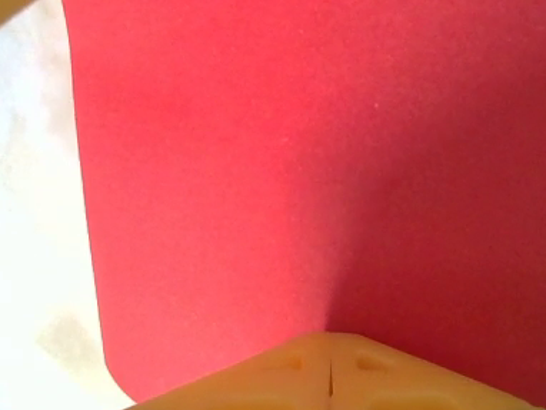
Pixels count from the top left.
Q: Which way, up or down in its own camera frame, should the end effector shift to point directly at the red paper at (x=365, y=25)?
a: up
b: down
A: a
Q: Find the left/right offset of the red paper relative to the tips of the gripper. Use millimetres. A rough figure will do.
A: 4 millimetres to the right
